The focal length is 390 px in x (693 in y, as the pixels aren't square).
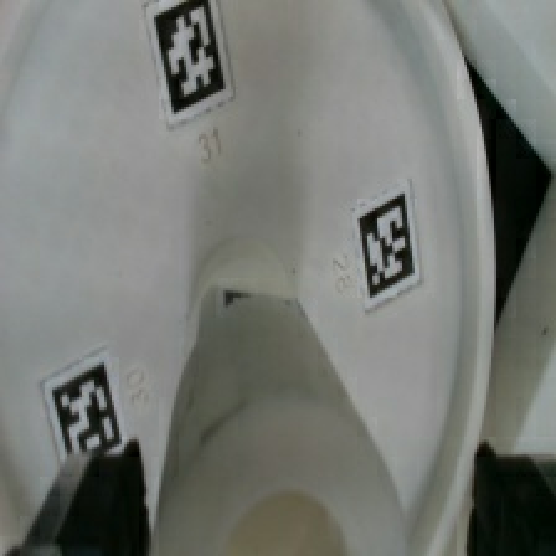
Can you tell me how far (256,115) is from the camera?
0.484ft

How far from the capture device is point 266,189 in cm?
15.1

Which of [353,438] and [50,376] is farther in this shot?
[50,376]

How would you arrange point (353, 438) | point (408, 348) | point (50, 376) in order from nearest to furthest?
1. point (353, 438)
2. point (50, 376)
3. point (408, 348)

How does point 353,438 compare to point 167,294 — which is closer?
point 353,438

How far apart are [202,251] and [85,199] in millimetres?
42

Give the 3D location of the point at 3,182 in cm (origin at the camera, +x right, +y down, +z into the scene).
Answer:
(-9.6, -1.8, 13.6)

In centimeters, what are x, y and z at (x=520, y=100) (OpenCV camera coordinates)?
(9.3, -3.8, 15.4)

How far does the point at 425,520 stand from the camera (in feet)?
0.561

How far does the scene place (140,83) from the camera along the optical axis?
0.459ft

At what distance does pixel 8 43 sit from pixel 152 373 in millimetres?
78

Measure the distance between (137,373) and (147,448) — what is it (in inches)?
0.70

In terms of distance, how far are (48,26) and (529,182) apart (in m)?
0.192

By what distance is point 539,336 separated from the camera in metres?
0.160

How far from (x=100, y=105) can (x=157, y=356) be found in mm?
55

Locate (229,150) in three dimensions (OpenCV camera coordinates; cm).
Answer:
(-2.0, -2.6, 14.7)

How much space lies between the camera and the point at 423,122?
0.157m

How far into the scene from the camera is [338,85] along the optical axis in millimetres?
151

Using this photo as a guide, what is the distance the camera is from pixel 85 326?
14.6 cm

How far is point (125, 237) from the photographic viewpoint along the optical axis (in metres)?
0.145

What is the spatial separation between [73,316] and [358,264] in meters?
0.110

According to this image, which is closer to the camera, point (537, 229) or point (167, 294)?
point (167, 294)

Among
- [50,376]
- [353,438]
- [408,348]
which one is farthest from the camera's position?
[408,348]
